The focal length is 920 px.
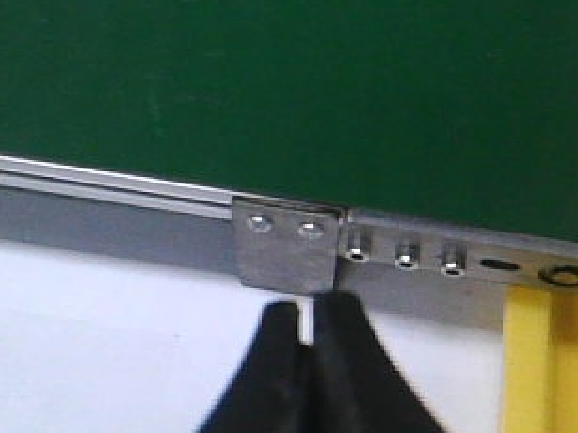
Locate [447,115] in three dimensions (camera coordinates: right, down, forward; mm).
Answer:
(49, -31, 287)

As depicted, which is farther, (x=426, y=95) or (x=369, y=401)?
(x=426, y=95)

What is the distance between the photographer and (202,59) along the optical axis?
294 millimetres

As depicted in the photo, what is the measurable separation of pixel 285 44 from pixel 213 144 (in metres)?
0.043

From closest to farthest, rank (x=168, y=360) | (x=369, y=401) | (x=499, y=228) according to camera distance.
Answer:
1. (x=369, y=401)
2. (x=499, y=228)
3. (x=168, y=360)

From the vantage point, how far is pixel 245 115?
0.286 meters

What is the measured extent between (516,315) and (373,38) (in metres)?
0.101

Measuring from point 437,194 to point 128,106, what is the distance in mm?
99

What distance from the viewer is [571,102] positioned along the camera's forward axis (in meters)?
0.289

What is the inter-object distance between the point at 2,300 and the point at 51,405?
4.3 centimetres

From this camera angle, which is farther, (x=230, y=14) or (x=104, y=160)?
(x=230, y=14)

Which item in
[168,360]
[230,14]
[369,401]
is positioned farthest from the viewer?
[168,360]

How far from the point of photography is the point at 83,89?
28.9cm

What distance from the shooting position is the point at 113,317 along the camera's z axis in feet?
1.095

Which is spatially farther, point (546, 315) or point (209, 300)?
point (209, 300)

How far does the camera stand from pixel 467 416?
1.046 ft

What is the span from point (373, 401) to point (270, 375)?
0.011 meters

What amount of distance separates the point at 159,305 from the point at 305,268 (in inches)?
2.30

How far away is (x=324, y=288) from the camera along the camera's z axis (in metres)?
0.328

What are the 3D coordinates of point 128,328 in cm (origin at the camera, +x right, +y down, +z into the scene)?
(-5.6, 3.9, 33.2)

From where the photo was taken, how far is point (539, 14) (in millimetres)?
303

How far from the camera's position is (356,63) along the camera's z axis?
0.294 meters

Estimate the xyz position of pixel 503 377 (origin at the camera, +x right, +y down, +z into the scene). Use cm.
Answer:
(6.7, 5.0, 29.8)
